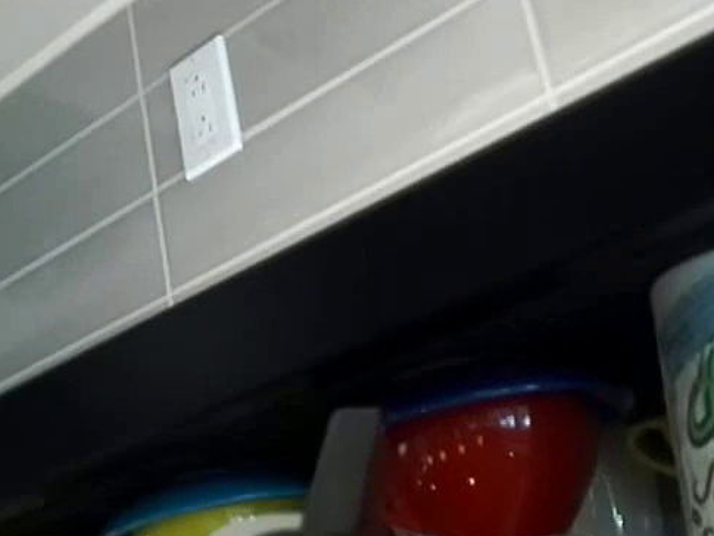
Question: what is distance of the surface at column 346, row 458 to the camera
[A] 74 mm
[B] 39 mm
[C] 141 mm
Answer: C

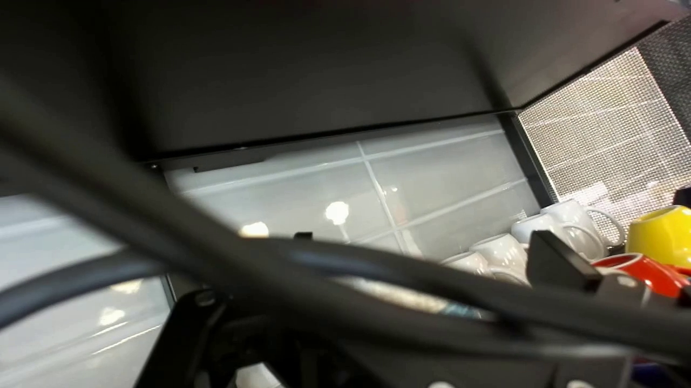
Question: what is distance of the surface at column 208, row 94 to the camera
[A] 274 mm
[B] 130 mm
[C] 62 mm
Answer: A

